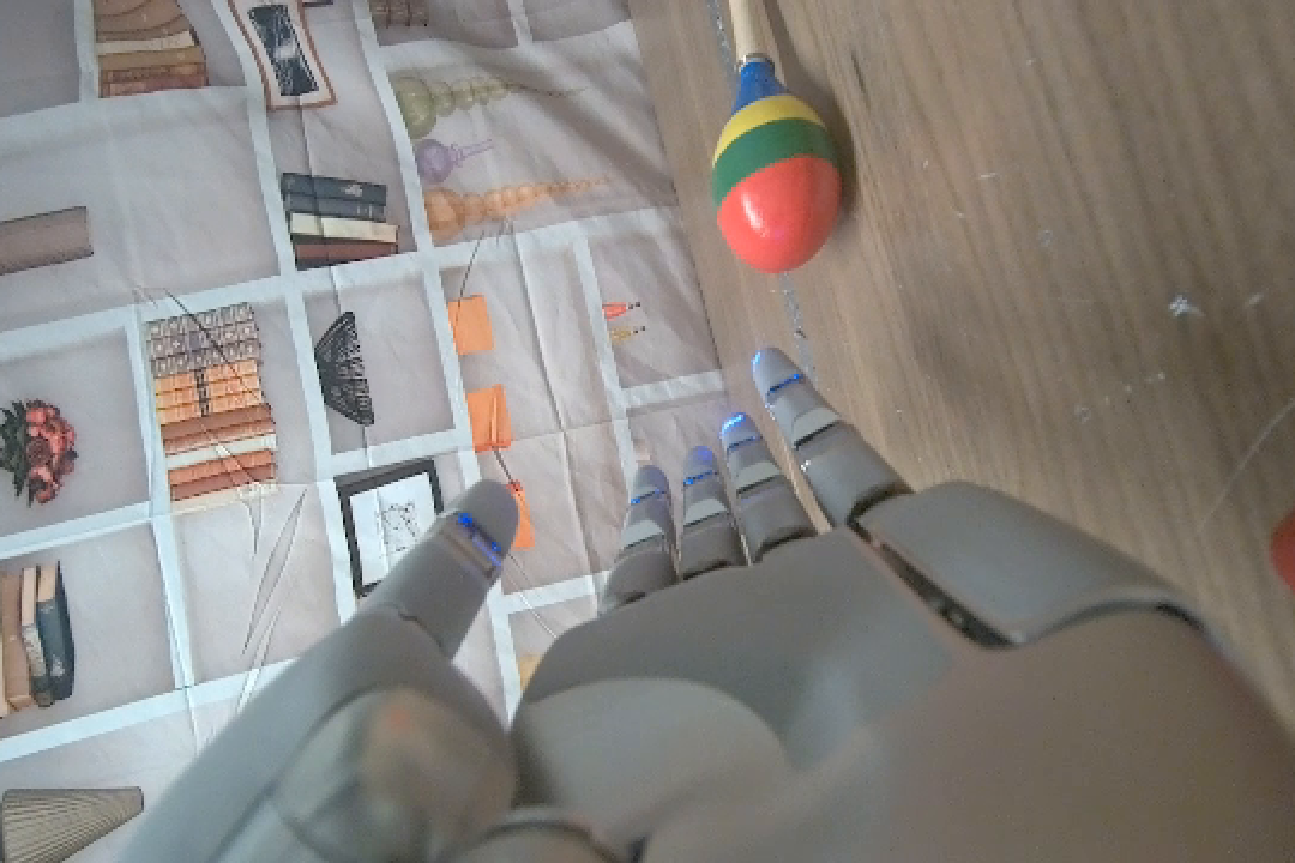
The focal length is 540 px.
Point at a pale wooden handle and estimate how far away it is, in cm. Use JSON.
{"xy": [754, 34], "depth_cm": 25.3}
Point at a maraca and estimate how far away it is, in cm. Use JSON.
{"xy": [775, 154], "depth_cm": 21.5}
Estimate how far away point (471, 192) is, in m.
0.577
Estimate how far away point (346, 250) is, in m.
0.558
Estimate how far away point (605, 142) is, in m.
0.594
